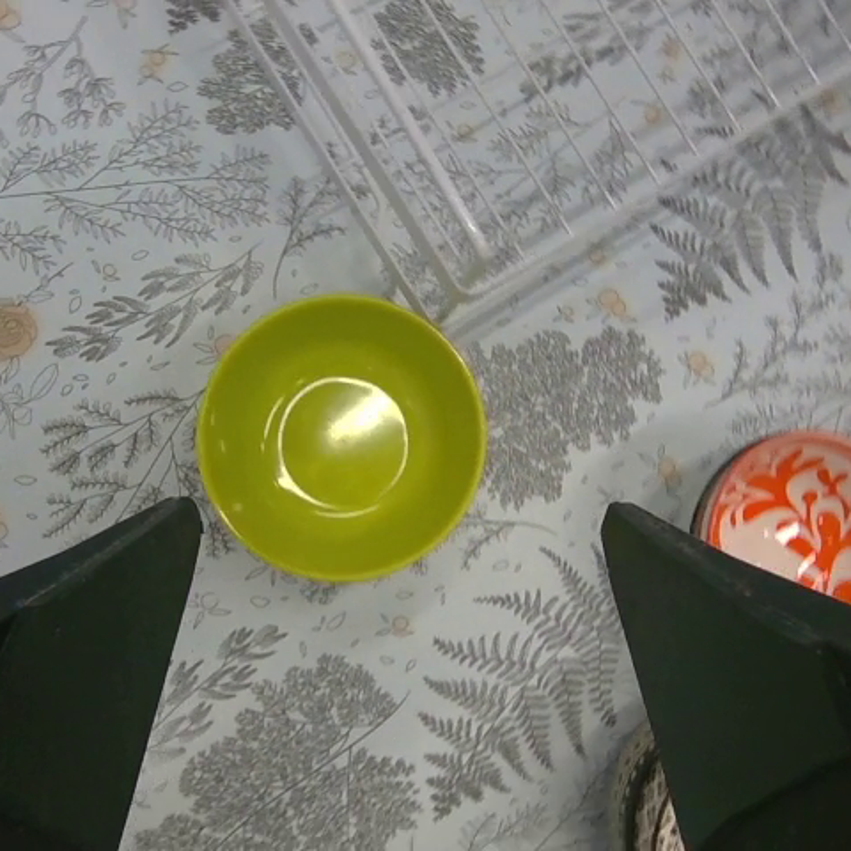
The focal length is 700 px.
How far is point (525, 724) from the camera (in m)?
0.354
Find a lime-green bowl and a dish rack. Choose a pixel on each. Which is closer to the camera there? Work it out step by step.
Lime-green bowl: pixel (343, 435), depth ≈ 31.8 cm
Dish rack: pixel (497, 137), depth ≈ 37.2 cm
Compare the depths: 31.8 < 37.2
Answer: lime-green bowl
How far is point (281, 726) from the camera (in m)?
0.339
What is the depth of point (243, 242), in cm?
35.1
